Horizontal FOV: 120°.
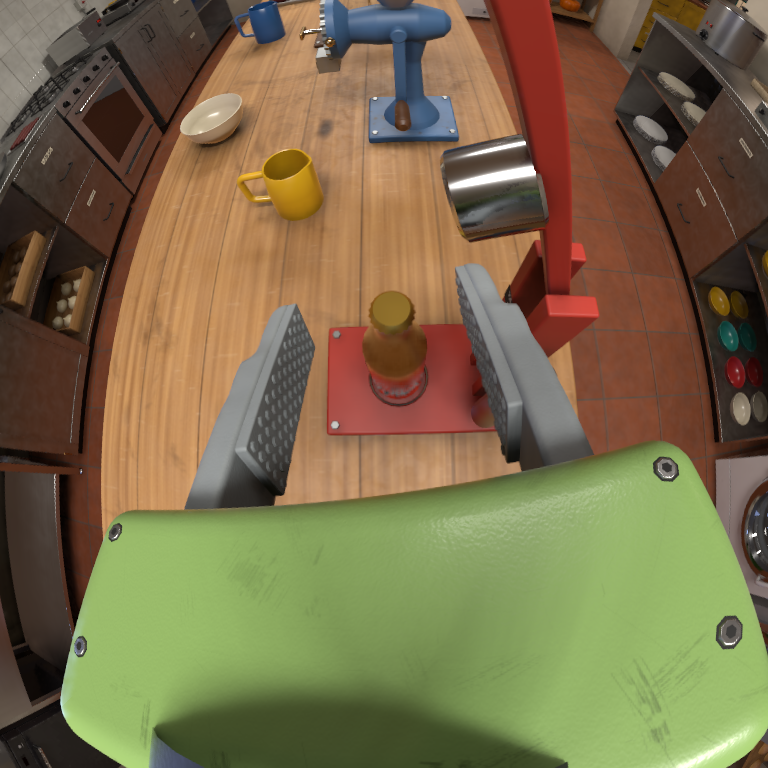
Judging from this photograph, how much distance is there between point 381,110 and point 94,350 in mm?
1842

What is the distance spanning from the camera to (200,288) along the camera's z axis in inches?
20.18

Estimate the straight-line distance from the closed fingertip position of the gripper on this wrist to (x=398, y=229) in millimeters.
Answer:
417

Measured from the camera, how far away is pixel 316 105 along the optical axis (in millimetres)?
592

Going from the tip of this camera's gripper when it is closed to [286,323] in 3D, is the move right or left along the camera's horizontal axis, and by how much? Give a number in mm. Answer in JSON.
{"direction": "left", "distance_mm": 32}

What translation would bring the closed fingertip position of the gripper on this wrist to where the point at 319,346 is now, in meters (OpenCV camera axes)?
(-0.084, -0.016, 0.336)

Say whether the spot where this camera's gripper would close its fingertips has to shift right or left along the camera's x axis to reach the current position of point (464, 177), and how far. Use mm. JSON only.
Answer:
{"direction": "right", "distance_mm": 30}

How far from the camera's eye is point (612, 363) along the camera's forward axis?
1.342m

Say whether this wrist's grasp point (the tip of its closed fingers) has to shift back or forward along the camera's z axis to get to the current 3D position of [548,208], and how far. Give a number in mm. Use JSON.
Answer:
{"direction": "back", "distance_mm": 19}

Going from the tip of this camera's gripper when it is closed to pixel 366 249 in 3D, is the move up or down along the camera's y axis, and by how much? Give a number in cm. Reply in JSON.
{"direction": "up", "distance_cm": 16.1}

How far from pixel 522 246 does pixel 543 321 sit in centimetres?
35.7

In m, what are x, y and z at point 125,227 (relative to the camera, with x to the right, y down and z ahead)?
(-1.556, -0.942, 1.681)

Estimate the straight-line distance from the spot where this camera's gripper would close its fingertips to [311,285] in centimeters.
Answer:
38.5

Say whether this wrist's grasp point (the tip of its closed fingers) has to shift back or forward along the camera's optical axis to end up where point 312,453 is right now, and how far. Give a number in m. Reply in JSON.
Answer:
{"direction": "forward", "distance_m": 0.308}

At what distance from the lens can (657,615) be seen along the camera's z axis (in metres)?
0.027

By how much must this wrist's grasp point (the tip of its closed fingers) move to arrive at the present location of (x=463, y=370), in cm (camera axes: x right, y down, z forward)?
(10.0, 1.7, 30.5)

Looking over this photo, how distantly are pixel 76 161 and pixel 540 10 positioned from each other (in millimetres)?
2148

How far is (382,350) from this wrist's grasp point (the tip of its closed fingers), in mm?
152

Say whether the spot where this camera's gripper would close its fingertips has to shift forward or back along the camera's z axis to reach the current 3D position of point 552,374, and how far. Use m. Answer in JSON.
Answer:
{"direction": "back", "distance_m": 0.068}

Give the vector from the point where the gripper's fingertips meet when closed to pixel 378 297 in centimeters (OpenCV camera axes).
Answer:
(-0.2, -2.7, 11.0)
